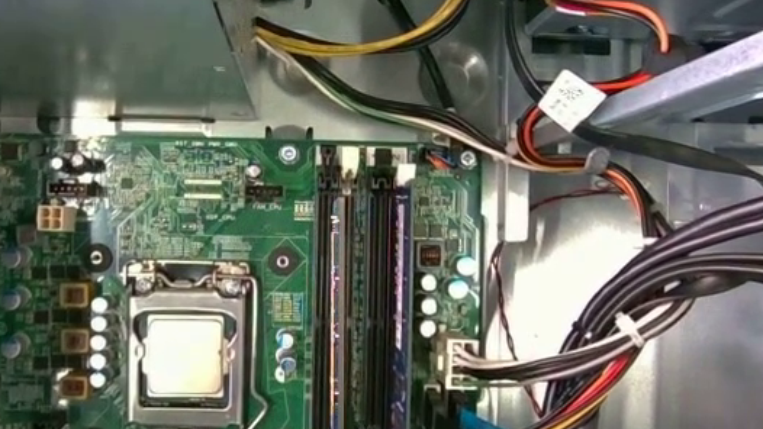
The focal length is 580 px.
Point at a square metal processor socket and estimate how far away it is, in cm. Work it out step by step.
Position in the image: (184, 350)
Edges: (183, 315), (183, 396)
Size in the image = 396 - 315 = 81 px
True size ≈ 3.2 cm
Depth = focal length * true size / size in the image = 580 * 3.2 / 81 = 22.9 cm
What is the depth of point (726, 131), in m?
0.194
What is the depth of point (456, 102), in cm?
24.7
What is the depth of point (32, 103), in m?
0.218
